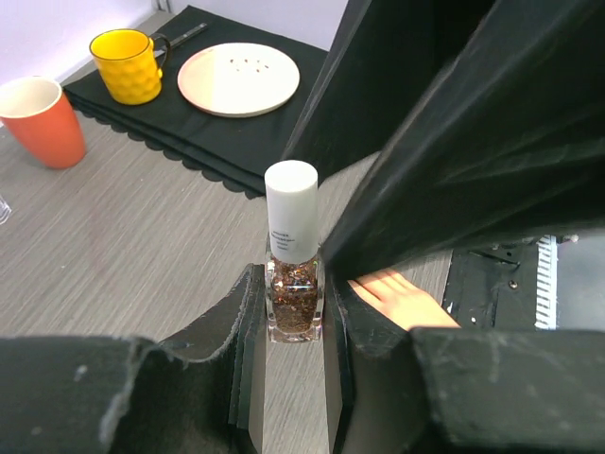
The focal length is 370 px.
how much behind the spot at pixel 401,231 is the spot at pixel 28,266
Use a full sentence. The difference in camera distance, the spot at pixel 28,266 minus the spot at pixel 401,231, is 355 mm.
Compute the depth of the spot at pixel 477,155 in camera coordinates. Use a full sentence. The distance from the camera to the spot at pixel 477,155 is 77 mm.
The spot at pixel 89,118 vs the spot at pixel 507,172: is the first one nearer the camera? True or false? false
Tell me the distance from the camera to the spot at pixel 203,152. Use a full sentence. The depth of the spot at pixel 203,152 is 548 mm.
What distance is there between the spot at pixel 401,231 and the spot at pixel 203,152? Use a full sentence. A string stretched from the spot at pixel 401,231 to the spot at pixel 203,152 would measure 504 mm.
